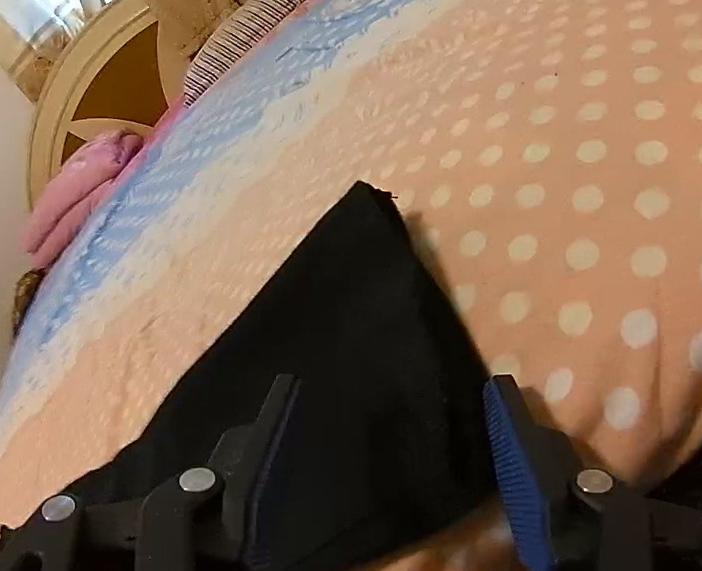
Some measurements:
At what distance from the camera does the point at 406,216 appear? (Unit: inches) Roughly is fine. 8 inches
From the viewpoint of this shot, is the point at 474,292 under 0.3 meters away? yes
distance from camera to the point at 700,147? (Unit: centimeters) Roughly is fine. 11 centimeters
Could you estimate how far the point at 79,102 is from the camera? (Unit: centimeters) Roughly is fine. 173 centimeters
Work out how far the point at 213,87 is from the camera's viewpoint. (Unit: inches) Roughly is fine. 55 inches
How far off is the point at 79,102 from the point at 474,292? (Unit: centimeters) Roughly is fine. 214 centimeters
